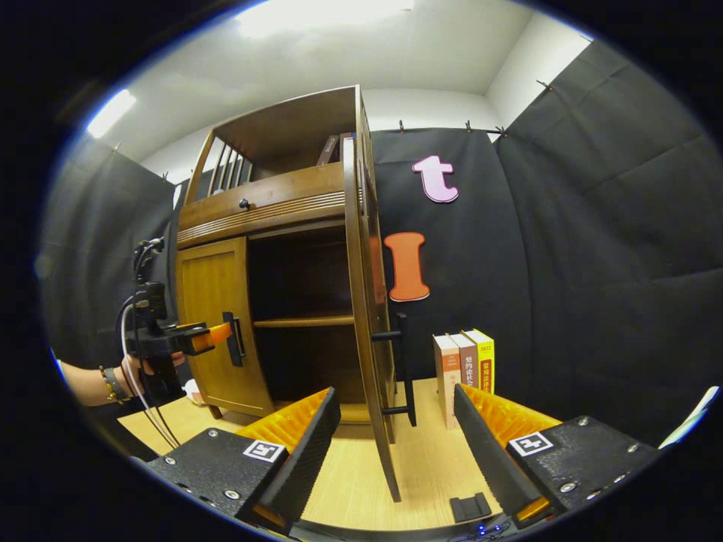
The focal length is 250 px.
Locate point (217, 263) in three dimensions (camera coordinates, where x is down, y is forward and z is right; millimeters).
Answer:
(-25, 543, -376)

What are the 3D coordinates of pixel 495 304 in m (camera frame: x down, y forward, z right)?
(0.161, 0.891, 0.564)

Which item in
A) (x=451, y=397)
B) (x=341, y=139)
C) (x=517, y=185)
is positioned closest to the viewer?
(x=451, y=397)

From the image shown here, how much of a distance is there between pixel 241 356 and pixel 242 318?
105mm

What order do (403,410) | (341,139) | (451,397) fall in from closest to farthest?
(403,410) < (451,397) < (341,139)

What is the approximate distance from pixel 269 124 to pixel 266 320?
82.8 cm

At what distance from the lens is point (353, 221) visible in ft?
0.640

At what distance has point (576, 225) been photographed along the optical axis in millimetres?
627

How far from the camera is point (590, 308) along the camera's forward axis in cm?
56.4

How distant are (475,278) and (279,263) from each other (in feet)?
2.598

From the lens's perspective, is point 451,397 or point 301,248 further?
point 301,248

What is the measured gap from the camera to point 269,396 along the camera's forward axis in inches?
19.50

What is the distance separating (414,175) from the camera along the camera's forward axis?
103.1 cm

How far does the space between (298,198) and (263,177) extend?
64.6 centimetres

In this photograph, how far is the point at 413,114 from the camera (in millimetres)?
1429

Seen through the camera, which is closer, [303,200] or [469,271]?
[303,200]

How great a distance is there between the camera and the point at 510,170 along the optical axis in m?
0.964

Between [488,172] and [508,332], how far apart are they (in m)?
0.879

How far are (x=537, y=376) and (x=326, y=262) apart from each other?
1.073 meters

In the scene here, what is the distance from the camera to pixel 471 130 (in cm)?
103.6

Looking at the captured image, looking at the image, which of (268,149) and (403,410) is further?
(268,149)

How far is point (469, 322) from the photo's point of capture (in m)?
0.904

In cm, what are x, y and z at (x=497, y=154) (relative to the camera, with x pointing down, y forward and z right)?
(-75.1, 103.4, 73.0)
